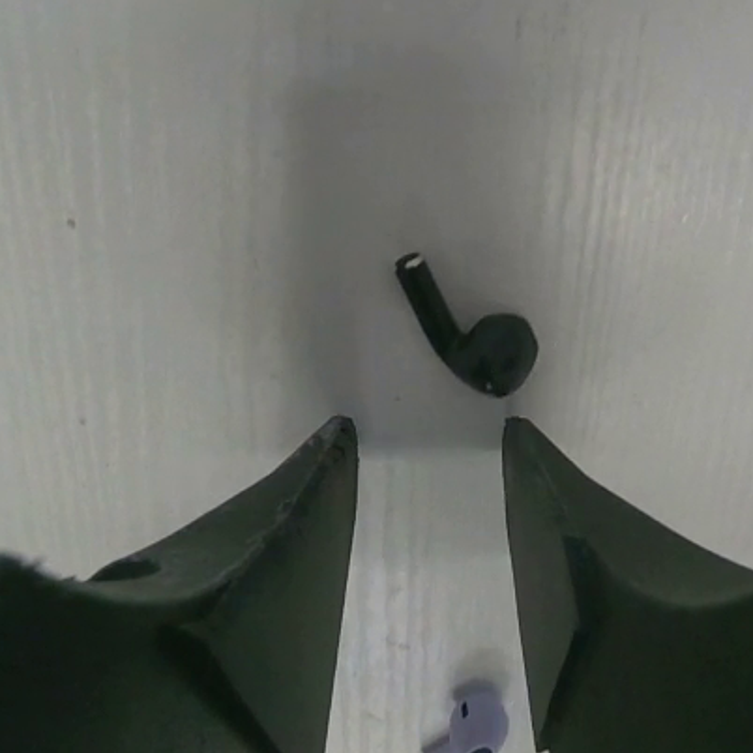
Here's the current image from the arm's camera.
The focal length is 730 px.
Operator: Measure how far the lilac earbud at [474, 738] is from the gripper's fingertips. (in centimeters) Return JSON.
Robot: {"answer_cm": 8.2}
